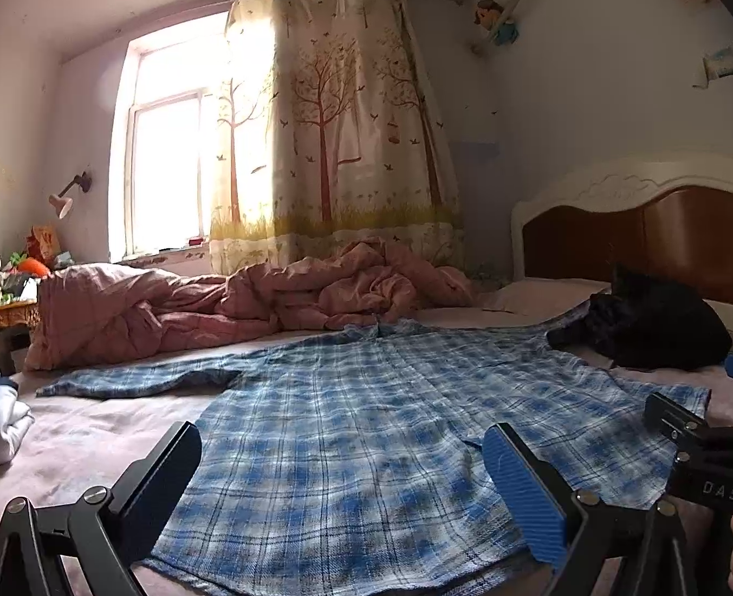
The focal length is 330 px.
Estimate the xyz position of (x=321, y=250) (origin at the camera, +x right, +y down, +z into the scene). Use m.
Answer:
(-0.211, -0.226, 1.562)

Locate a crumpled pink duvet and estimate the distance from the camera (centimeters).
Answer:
(233, 312), 94.1 centimeters

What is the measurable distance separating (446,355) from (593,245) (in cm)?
95.4

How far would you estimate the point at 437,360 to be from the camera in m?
0.611

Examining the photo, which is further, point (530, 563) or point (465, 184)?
point (465, 184)

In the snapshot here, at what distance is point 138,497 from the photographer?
2.31 inches

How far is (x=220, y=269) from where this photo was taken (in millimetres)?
1404

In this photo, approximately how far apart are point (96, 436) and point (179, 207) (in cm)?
163.8

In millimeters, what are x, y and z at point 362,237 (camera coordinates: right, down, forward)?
(-15, -276, 1494)

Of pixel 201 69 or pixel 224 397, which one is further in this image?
pixel 201 69

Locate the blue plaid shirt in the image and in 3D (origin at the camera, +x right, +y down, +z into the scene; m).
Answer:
(342, 442), at (-0.024, 0.151, 0.324)

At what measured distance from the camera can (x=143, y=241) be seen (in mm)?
1602

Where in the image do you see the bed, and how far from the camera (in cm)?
(71, 453), 25.3 cm

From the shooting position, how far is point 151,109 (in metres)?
1.543

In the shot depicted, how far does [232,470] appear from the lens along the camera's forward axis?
266 millimetres

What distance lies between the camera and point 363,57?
1.402 meters

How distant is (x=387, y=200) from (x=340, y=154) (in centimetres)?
34.6

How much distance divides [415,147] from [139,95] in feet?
5.959

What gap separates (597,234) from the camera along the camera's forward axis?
1076 millimetres

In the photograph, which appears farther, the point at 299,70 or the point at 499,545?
the point at 299,70
